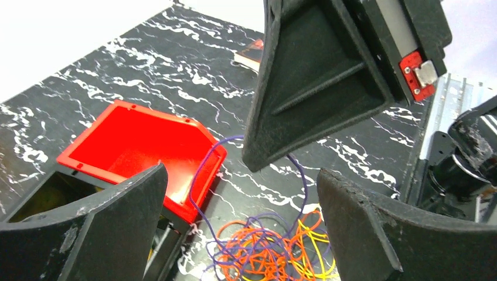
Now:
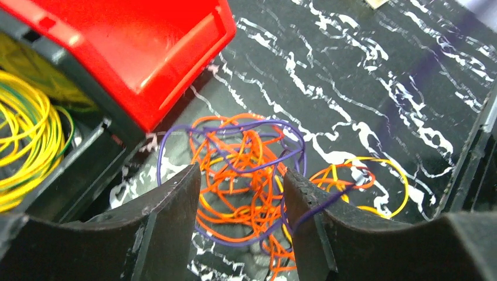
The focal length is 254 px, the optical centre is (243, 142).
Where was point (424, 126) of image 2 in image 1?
[369, 169]
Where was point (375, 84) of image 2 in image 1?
[327, 151]
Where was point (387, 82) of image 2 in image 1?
[335, 147]
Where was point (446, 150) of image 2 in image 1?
[390, 181]
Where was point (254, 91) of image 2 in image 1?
[246, 181]
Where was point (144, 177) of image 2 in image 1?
[194, 249]
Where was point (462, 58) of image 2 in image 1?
[391, 111]
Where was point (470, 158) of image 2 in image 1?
[413, 182]
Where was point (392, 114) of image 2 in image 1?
[343, 168]
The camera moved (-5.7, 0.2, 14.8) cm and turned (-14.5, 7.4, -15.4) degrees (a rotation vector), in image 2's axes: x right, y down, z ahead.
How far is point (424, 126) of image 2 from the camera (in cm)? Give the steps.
Match in image 1: (369, 169)
Lens distortion: small
With the camera's turn undone = (369, 169) rotated by (14.5, -7.4, 15.4) degrees = (327, 132)
Disparity in x = 327 - 424 = -97 px
Pixels from centre = 327 - 243 = 84 px
Depth = (focal length * move right - pixels from centre * move ahead) / disparity = (254 * (-5.7) - 84 * 14.8) / (-97) = (-1447.8 - 1243.2) / (-97) = -2691 / (-97) = 27.7 cm
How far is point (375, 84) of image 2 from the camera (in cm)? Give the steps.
Match in image 1: (327, 151)
Lens distortion: small
With the camera's turn undone = (327, 151) rotated by (14.5, -7.4, 15.4) degrees = (296, 105)
Disparity in x = 296 - 375 = -79 px
Pixels from centre = 296 - 243 = 53 px
Depth = (focal length * move right - pixels from centre * move ahead) / disparity = (254 * (-5.7) - 53 * 14.8) / (-79) = (-1447.8 - 784.4) / (-79) = -2232.2 / (-79) = 28.3 cm
